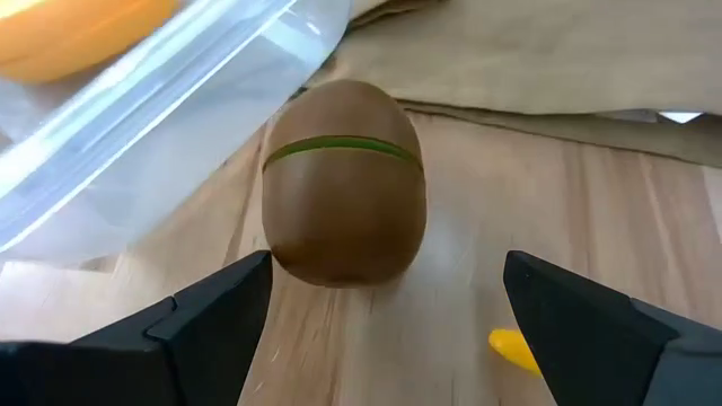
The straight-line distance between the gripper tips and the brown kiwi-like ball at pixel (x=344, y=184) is 3.1cm.
